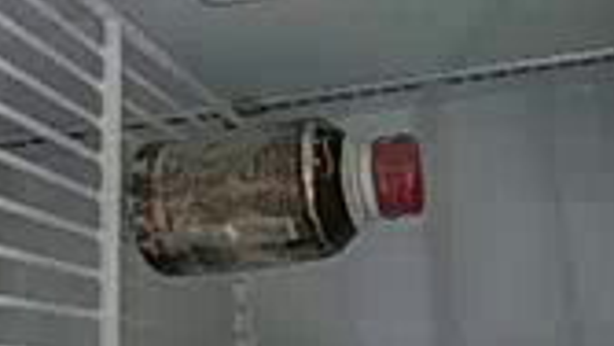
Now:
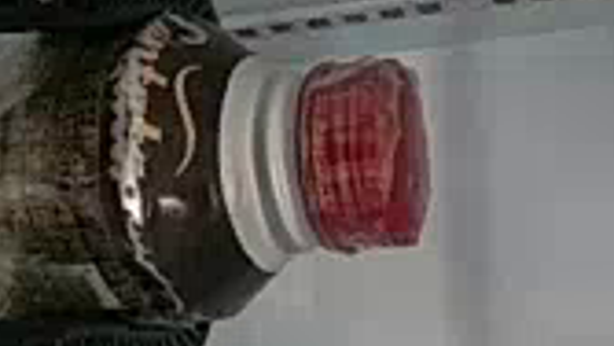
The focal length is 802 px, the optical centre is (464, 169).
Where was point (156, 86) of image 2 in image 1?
[316, 144]
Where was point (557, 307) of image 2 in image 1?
[491, 257]
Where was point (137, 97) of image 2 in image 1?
[309, 148]
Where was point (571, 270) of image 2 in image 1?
[499, 236]
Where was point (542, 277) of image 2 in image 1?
[482, 241]
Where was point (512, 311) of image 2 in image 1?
[465, 261]
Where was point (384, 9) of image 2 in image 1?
[385, 86]
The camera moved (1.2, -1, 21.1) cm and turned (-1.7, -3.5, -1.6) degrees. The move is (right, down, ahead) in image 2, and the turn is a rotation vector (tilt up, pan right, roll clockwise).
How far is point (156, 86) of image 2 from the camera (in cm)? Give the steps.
Match in image 1: (316, 144)
Lens distortion: small
Without the rotation = (316, 144) rotated by (1.7, 3.5, 1.6) degrees = (367, 117)
Shift in x = 367 - 156 = 211 px
Pixels from centre = 367 - 464 = -97 px
Depth = (focal length · move right - pixels from centre · move ahead) / shift = (802 · 1.2 - (-97) · 21.1) / 211 = (962.4 - (-2046.7)) / 211 = 3009.1 / 211 = 14.3 cm
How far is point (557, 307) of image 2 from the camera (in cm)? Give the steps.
Match in image 1: (491, 257)
Lens distortion: small
Without the rotation = (491, 257) rotated by (1.7, 3.5, 1.6) degrees = (538, 235)
Shift in y = 235 - 307 = -72 px
Pixels from centre = 235 - 169 = 66 px
Depth = (focal length · move down - pixels from centre · move ahead) / shift = (802 · (-1) - 66 · 21.1) / (-72) = (-802 - 1392.6) / (-72) = -2194.6 / (-72) = 30.5 cm
